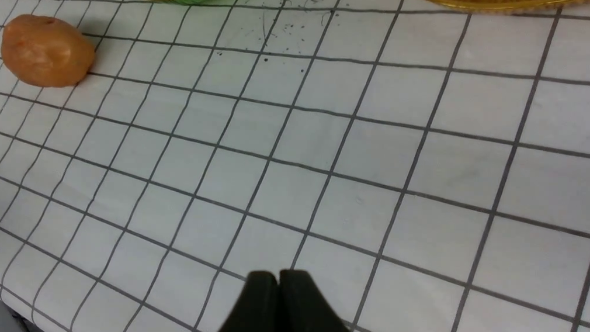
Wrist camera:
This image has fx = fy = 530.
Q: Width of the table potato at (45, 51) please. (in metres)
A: 0.082 metres.
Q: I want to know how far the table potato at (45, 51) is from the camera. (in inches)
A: 18.0 inches.
